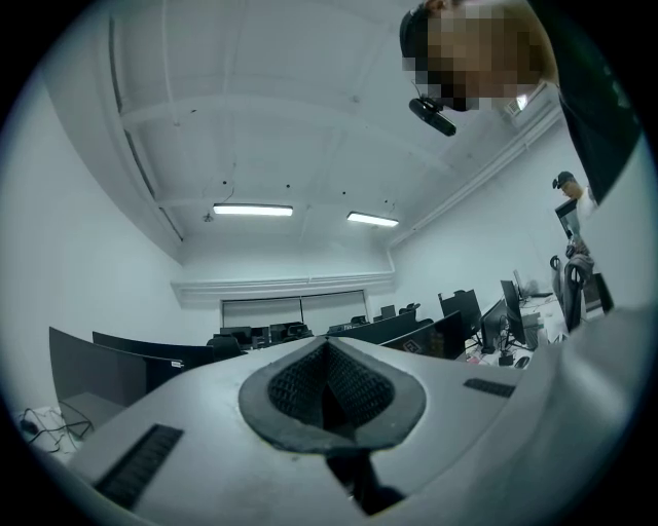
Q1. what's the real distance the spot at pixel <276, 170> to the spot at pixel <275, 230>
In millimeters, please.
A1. They're about 1578 millimeters apart.

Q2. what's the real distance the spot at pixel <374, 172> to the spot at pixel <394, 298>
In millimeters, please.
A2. They're about 3535 millimeters apart.

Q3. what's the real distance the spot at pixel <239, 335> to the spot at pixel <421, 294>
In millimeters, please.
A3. They're about 4356 millimeters apart.

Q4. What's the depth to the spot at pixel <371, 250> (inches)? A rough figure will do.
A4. It's 172 inches away.

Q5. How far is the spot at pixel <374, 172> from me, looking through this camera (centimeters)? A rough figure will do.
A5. 254 centimeters.

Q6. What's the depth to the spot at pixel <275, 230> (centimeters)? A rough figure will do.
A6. It's about 354 centimeters away.

